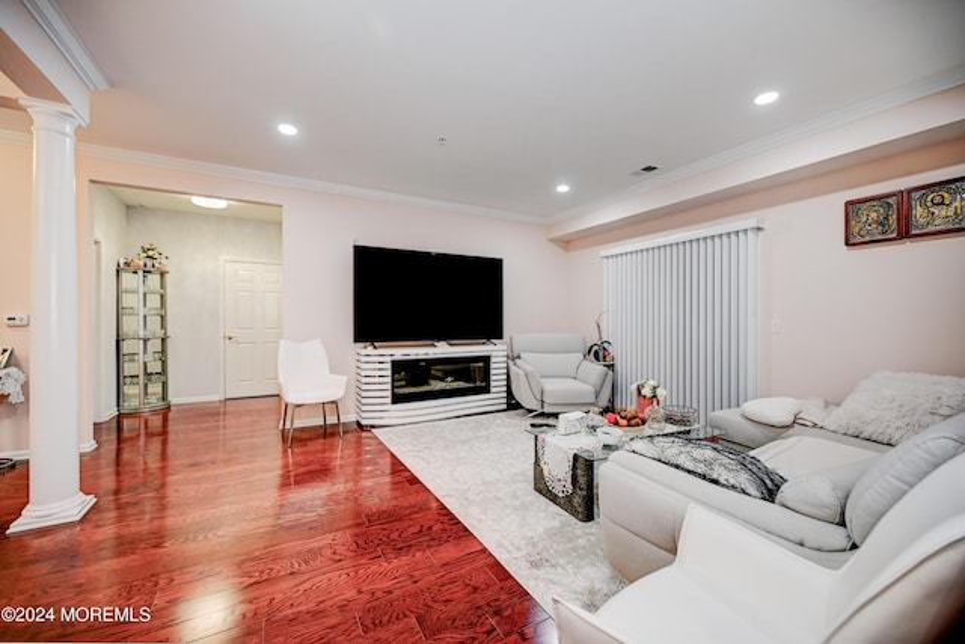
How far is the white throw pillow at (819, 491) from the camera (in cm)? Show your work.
Opposite edges: (874, 456), (839, 525)
Real size: about 24.9 cm
Size in pixels = sqrt((874 - 839)^2 + (525 - 456)^2) = 77 px
Focal length: about 390 px
Distance from the camera = focal length * real size / size in pixels = 390 * 24.9 / 77 = 126.1 cm
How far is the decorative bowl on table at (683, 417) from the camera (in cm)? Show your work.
Opposite edges: (664, 415), (698, 417)
Real size: about 26.1 cm
Size in pixels = sqrt((698 - 664)^2 + (417 - 415)^2) = 34 px
Distance from the camera = focal length * real size / size in pixels = 390 * 26.1 / 34 = 299.4 cm
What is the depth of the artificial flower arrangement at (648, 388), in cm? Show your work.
Opposite edges: (630, 387), (667, 392)
Real size: about 29.8 cm
Size in pixels = sqrt((667 - 630)^2 + (392 - 387)^2) = 37 px
Distance from the camera = focal length * real size / size in pixels = 390 * 29.8 / 37 = 314.1 cm
